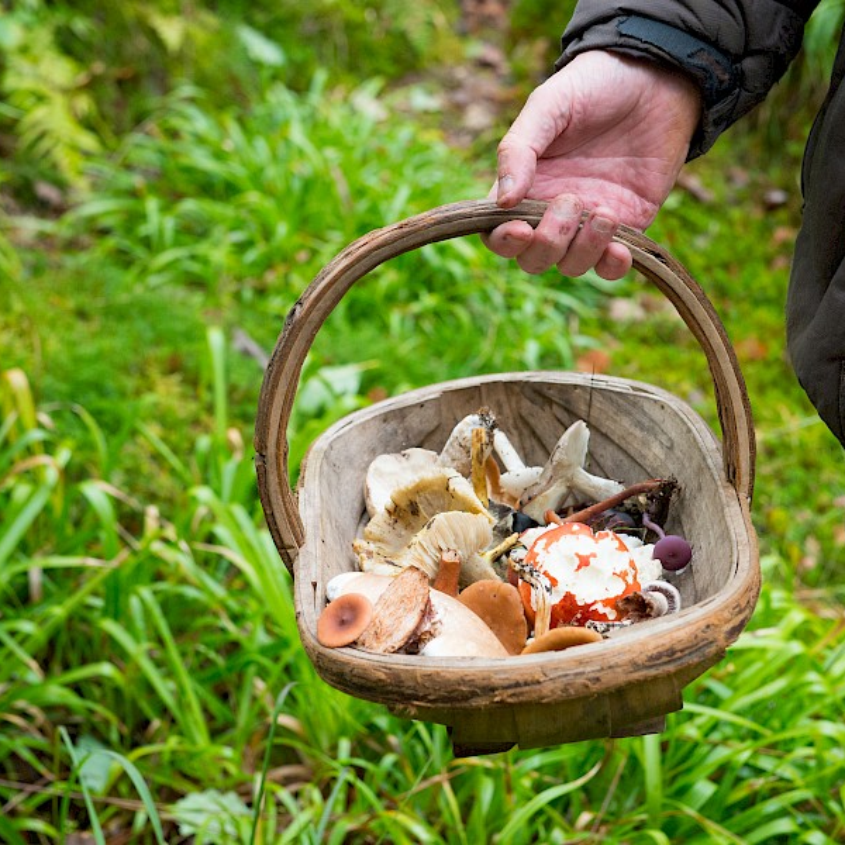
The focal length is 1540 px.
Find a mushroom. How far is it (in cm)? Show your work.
Pixel: (435, 624)
Opposite edges: (334, 576), (507, 655)
Size in pixels = √((507 − 334)² + (655 − 576)²) = 190 px
Actual size ≈ 11.1 cm
Distance = focal length × actual size / size in pixels = 1540 × 11.1 / 190 = 90.0 cm
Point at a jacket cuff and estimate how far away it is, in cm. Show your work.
Pixel: (669, 55)
Opposite edges: (595, 24), (734, 103)
Size in pixels = √((734 − 595)² + (103 − 24)²) = 160 px
Actual size ≈ 10.4 cm
Distance = focal length × actual size / size in pixels = 1540 × 10.4 / 160 = 100.1 cm
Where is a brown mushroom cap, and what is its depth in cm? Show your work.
Pixel: (397, 613)
Opposite edges: (373, 651), (423, 572)
Size in pixels = √((423 − 373)² + (651 − 572)²) = 93 px
Actual size ≈ 5.4 cm
Distance = focal length × actual size / size in pixels = 1540 × 5.4 / 93 = 89.4 cm
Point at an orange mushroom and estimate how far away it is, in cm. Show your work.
Pixel: (499, 611)
Opposite edges: (475, 583), (526, 644)
Size in pixels = √((526 − 475)² + (644 − 583)²) = 80 px
Actual size ≈ 4.7 cm
Distance = focal length × actual size / size in pixels = 1540 × 4.7 / 80 = 90.5 cm
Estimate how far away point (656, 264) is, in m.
0.95
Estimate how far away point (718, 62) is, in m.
1.01
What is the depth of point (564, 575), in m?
0.95
